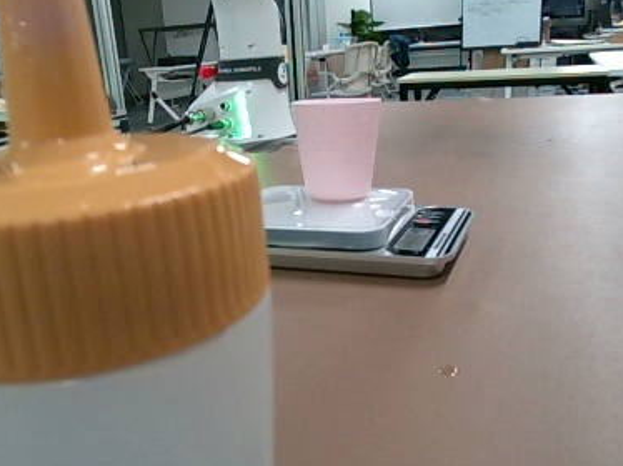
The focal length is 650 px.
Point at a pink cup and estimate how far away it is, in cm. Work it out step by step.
Position in the image: (335, 128)
Edge pixels: (336, 100), (336, 200)
Size in the image = 200 - 100 = 100 px
Real size ≈ 8.4 cm
Distance from the camera = focal length * real size / size in the image = 650 * 8.4 / 100 = 54.6 cm
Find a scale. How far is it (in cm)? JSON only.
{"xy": [375, 233], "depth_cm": 48.0}
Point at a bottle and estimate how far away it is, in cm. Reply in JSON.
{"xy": [72, 283], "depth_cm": 6.8}
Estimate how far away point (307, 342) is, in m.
0.39
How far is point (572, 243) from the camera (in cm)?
52.3
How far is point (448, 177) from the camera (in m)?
0.79
